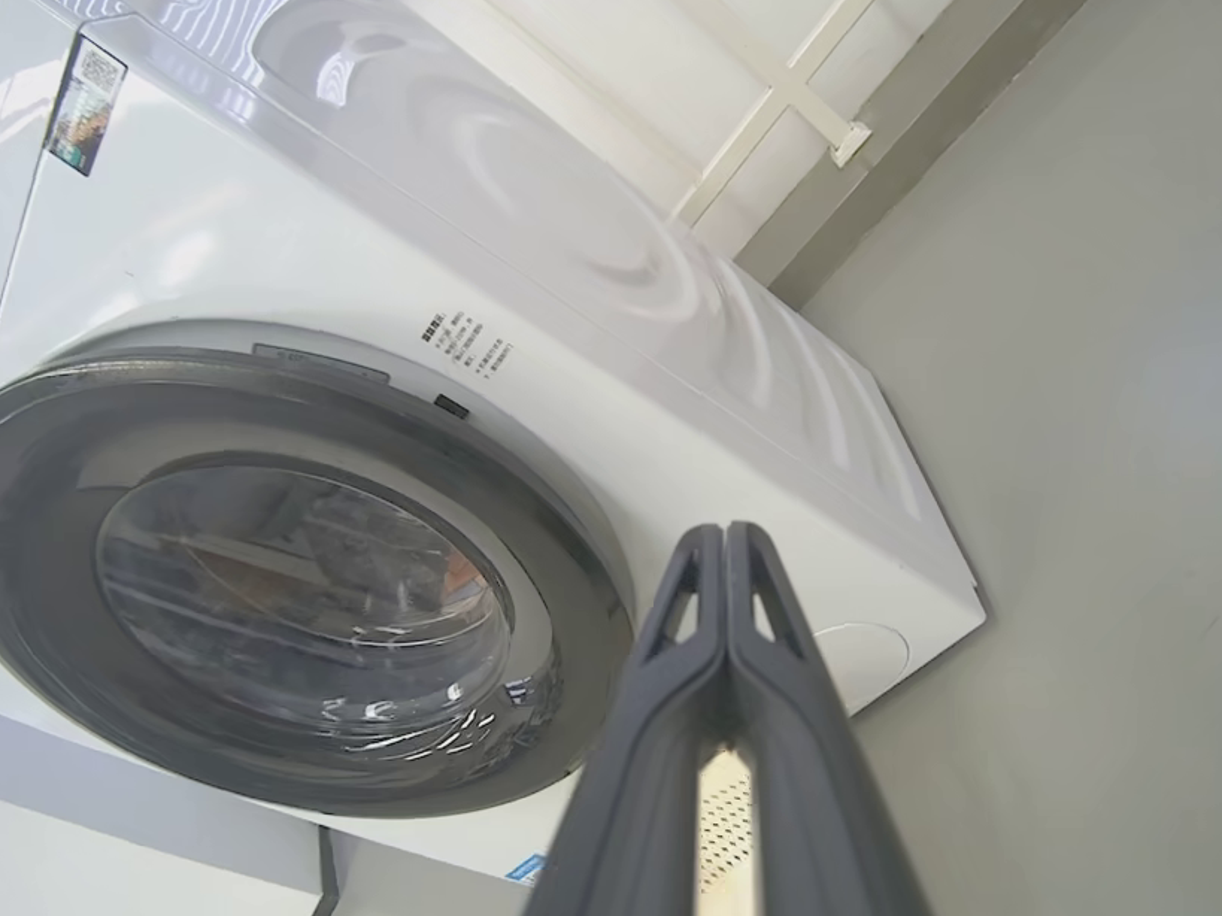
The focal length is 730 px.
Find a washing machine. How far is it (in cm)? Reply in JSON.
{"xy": [279, 393], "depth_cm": 36.9}
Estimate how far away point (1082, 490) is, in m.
0.556
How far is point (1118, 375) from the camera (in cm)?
58.8
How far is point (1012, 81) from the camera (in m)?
1.001
